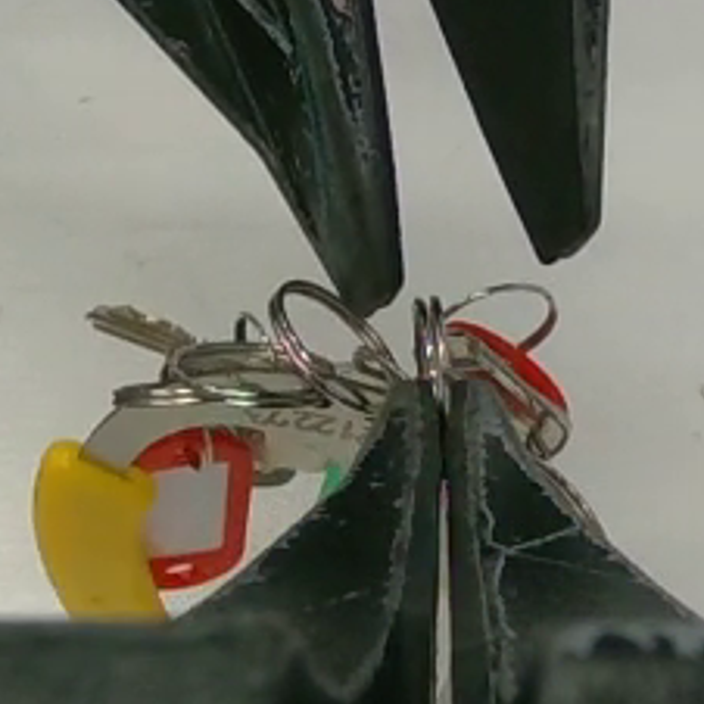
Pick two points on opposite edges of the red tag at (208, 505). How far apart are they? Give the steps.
Actual size ≈ 1.5 cm
Edges: (152, 514), (247, 500)
Apparent size = √((247 - 152)² + (514 - 500)²) = 96 px
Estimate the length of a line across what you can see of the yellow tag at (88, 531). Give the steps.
Actual size ≈ 1.7 cm
Edges: (35, 535), (144, 527)
Apparent size = √((144 - 35)² + (535 - 527)²) = 109 px
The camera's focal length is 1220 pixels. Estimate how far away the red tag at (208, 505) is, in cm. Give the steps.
Depth = focal length × actual size / apparent size = 1220 × 1.5 / 96 = 19.1 cm
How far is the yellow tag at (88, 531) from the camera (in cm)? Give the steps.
Depth = focal length × actual size / apparent size = 1220 × 1.7 / 109 = 19.0 cm
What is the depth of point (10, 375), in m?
0.346
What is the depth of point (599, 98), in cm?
16.3
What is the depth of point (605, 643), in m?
0.035
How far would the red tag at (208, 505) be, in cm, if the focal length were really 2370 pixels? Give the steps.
Depth = focal length × actual size / apparent size = 2370 × 1.5 / 96 = 37.0 cm
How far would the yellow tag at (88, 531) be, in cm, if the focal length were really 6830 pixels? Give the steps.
Depth = focal length × actual size / apparent size = 6830 × 1.7 / 109 = 106.5 cm
